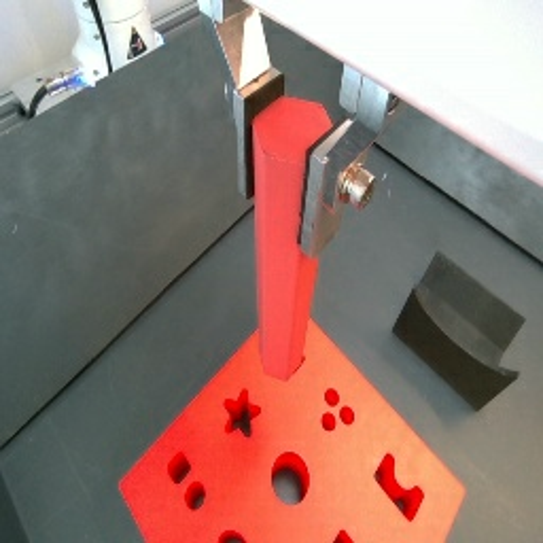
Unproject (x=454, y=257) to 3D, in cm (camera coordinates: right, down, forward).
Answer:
(28.6, -1.8, 49.6)

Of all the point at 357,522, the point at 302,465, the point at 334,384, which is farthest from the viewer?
the point at 334,384

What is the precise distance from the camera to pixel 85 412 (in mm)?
378

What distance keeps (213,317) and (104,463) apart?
17.4 centimetres

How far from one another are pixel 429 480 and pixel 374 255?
9.79 inches

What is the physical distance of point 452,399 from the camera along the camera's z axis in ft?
1.297

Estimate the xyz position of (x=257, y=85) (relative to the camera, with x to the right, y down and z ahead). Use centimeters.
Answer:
(-0.3, -5.7, 13.4)

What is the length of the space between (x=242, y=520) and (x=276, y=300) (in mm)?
190

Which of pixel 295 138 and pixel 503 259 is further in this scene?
pixel 503 259

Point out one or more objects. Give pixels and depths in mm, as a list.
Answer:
- rod (283, 234): 146 mm
- block (287, 457): 328 mm

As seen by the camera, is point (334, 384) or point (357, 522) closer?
point (357, 522)

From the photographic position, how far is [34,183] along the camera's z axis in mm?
360

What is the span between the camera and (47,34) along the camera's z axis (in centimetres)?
61.3

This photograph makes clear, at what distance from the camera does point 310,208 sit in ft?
0.405

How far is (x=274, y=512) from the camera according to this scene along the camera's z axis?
0.964ft

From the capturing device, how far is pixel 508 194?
49.3 cm

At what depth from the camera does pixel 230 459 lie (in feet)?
1.028

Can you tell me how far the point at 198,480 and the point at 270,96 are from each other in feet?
0.871
